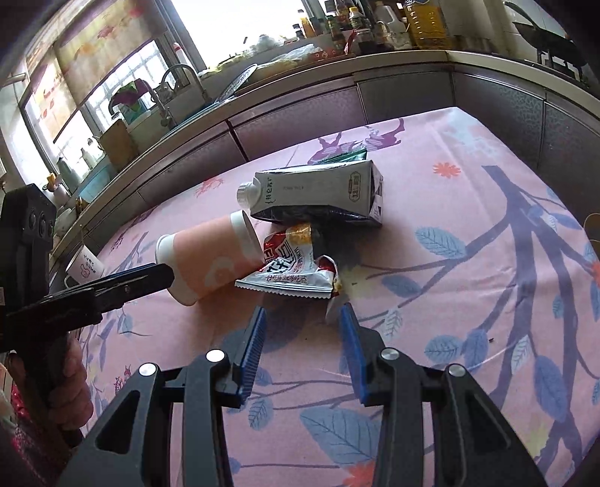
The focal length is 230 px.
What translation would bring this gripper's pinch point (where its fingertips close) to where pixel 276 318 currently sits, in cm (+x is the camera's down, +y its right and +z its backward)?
(1.2, -2.0, -4.2)

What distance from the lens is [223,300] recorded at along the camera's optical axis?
204 mm

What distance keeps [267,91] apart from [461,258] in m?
0.602

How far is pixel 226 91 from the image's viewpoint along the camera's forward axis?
2.513 feet

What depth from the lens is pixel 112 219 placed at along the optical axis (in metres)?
0.641

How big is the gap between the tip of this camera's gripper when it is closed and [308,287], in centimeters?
2.5

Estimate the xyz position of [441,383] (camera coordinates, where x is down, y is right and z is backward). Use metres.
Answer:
(0.045, 0.050, -0.061)

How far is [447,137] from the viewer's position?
0.245m

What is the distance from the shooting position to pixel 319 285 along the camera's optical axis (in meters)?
0.147

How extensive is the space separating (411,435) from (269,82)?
0.724 m

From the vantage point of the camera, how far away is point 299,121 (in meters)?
0.575

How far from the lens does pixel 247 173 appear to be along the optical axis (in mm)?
400

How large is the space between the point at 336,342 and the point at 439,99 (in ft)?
2.774

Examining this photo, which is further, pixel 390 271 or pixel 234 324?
pixel 234 324

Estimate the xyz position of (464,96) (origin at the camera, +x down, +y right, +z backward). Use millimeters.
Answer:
(-532, 544, -479)

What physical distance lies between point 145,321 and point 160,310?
0.101ft

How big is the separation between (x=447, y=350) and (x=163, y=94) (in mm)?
1287

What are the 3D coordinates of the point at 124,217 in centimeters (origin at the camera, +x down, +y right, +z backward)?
(-14.1, -64.8, -65.2)

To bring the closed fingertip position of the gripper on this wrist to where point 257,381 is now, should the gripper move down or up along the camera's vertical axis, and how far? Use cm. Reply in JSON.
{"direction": "down", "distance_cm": 5.2}

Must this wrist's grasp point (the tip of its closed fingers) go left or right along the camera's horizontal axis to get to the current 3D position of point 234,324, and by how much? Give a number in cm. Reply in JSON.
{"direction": "left", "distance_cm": 5.8}

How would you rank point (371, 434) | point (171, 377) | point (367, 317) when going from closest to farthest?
point (171, 377) → point (371, 434) → point (367, 317)

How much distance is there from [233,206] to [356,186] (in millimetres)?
212

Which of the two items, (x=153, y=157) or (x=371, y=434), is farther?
(x=153, y=157)

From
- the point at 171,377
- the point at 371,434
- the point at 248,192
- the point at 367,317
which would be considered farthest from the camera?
the point at 248,192

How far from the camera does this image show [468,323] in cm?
11.3

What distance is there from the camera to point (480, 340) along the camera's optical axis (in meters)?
0.102

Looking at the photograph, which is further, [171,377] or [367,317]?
[367,317]
